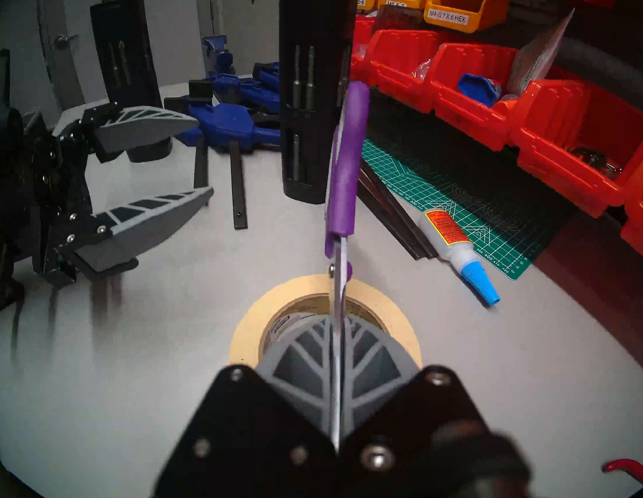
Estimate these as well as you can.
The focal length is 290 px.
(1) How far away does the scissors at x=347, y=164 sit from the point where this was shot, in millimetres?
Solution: It's 123 mm away.
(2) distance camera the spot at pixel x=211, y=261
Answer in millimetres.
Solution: About 244 mm.
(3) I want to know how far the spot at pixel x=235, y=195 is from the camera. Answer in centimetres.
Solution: Roughly 29.2 cm.
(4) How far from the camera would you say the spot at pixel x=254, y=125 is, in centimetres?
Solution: Looks like 36.9 cm.
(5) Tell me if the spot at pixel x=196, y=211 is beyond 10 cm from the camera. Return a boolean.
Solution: True
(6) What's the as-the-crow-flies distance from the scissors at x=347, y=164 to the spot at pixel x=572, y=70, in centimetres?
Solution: About 36.3 cm apart.
